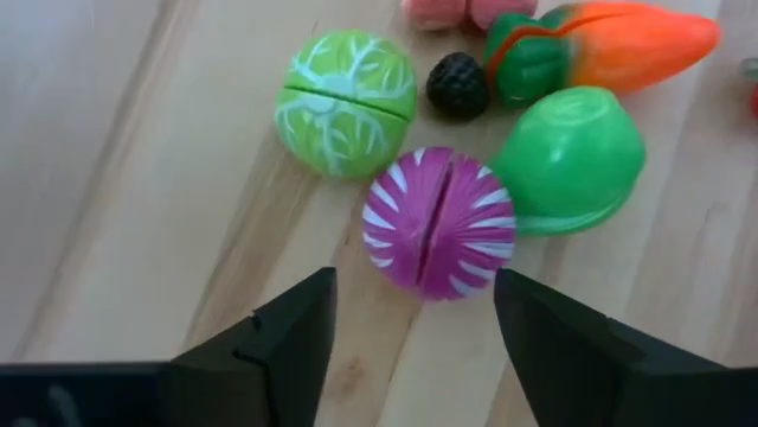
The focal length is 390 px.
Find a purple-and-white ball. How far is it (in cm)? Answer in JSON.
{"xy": [439, 222], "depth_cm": 12.2}
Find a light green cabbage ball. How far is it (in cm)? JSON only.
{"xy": [344, 103], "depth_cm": 12.1}
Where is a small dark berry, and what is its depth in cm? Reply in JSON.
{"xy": [457, 85], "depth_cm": 14.9}
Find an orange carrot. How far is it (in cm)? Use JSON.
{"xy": [617, 46], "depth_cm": 14.1}
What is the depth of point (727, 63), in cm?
18.6
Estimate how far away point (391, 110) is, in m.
0.127
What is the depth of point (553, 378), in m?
0.076
